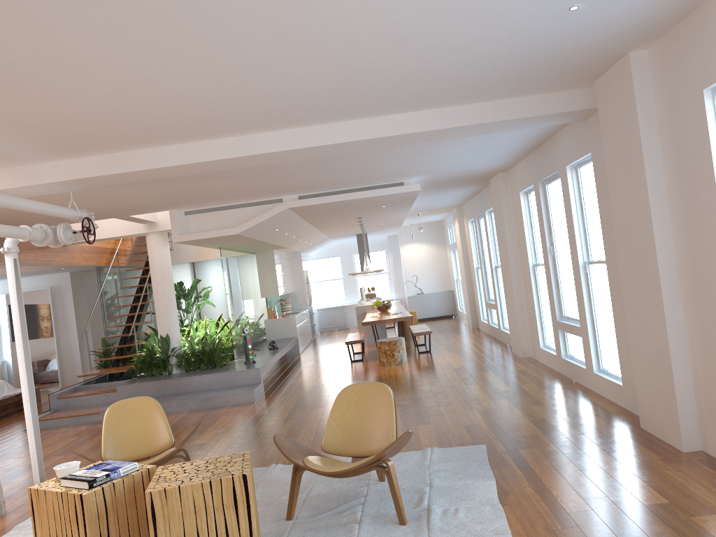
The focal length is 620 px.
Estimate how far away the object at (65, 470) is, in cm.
374.1
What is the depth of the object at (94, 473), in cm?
365.0
